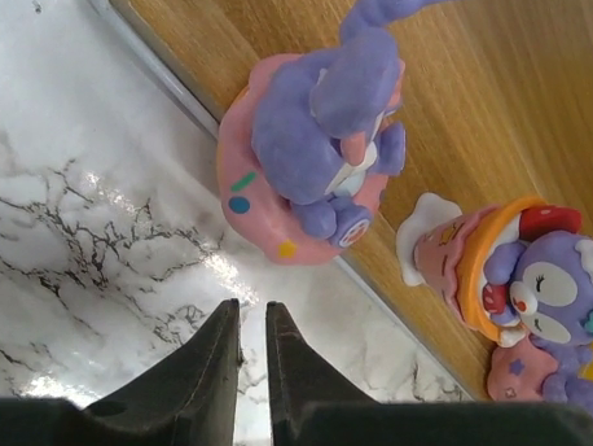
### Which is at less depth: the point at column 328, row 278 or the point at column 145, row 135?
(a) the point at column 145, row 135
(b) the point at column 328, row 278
(a) the point at column 145, row 135

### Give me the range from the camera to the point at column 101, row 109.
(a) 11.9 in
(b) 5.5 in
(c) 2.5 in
(b) 5.5 in

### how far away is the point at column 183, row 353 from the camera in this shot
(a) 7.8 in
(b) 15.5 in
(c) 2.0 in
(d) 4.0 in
(d) 4.0 in

